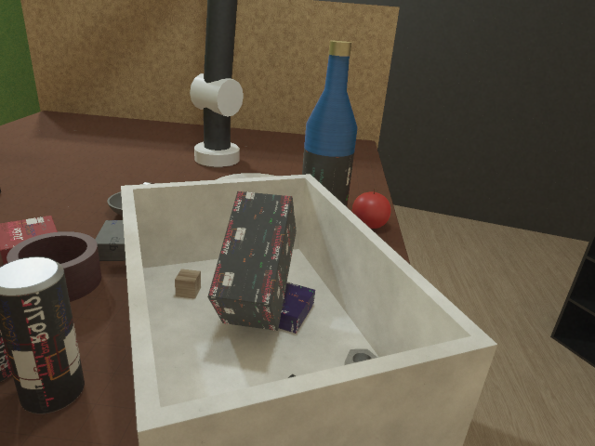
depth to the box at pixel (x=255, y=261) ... 46.1 centimetres
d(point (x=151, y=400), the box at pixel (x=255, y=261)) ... 20.8 centimetres
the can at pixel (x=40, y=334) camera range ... 35.7 centimetres
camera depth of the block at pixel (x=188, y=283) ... 54.8 centimetres
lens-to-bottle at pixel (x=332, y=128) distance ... 62.4 centimetres
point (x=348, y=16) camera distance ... 117.6 centimetres
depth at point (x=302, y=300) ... 53.1 centimetres
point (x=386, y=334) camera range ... 46.8 centimetres
